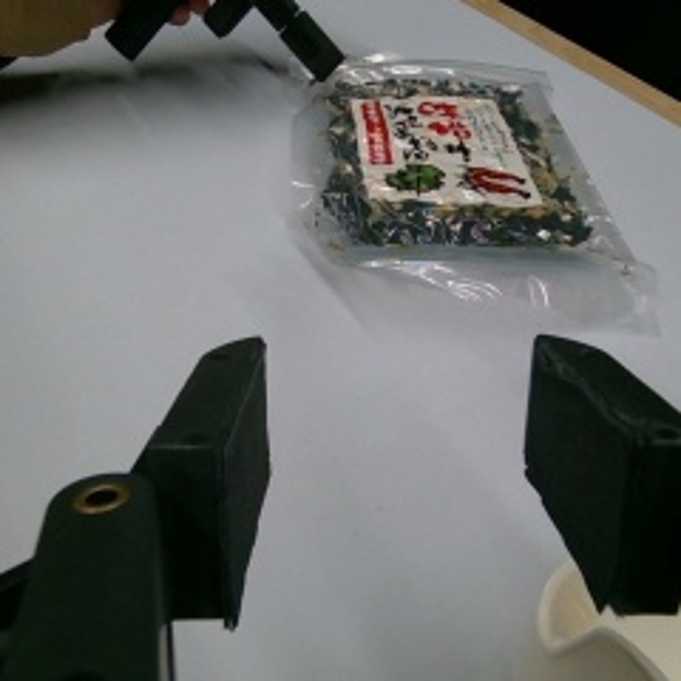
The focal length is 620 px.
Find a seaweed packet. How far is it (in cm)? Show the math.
Location: (452, 200)
Edges: (296, 133), (607, 213)
Apparent size = sqrt((607 - 296)^2 + (213 - 133)^2) = 321 px
Actual size ≈ 19.0 cm
Depth = focal length * actual size / apparent size = 620 * 19.0 / 321 = 36.7 cm
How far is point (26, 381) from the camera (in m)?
0.259
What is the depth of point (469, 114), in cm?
39.9
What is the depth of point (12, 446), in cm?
23.9
